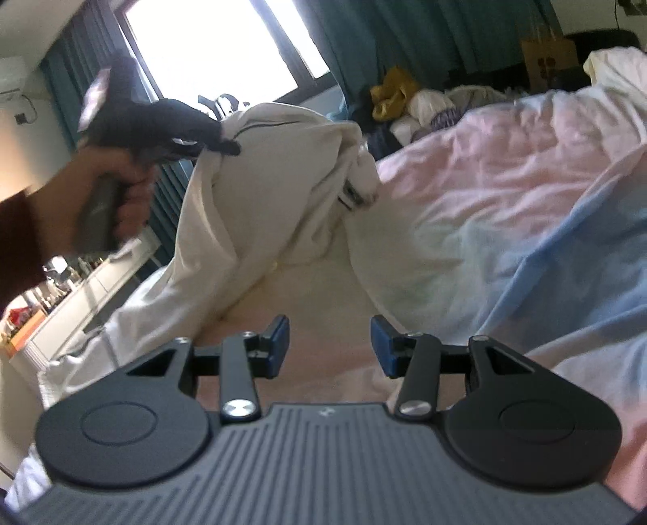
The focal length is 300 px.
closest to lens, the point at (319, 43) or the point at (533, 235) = The point at (533, 235)
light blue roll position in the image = Not found
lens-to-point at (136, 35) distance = 136.1cm
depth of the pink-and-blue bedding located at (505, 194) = 30.7cm
